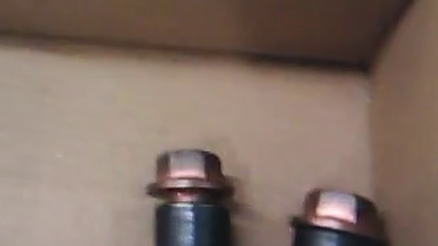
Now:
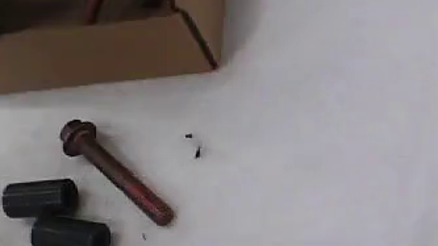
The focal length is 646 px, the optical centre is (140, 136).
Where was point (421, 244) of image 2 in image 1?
out of view
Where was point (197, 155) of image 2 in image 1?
out of view
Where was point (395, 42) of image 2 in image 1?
out of view
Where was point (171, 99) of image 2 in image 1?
out of view
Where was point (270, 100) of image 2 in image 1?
out of view
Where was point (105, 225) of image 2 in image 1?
out of view
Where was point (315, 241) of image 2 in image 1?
out of view
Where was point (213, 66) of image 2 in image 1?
out of view
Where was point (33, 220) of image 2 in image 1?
out of view
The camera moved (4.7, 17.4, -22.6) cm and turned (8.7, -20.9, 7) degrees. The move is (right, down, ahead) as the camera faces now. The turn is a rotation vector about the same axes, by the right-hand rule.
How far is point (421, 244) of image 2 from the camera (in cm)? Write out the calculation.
In image 1: out of view, so can't triangulate
Depth by eye ≈ 23.1 cm
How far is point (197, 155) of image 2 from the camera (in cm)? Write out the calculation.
In image 1: out of view, so can't triangulate
Depth by eye ≈ 28.1 cm
